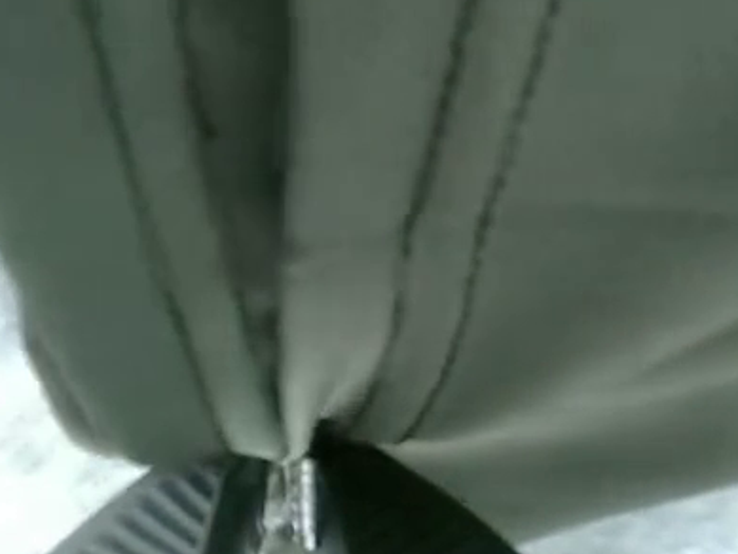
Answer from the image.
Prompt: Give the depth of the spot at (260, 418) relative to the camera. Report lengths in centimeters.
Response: Approximately 10.8 cm.

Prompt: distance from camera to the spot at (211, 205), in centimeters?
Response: Approximately 8.0 cm.

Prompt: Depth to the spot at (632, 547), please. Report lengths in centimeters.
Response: Approximately 18.3 cm.

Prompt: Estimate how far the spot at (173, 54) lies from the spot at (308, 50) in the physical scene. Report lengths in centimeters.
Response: Approximately 1.1 cm.

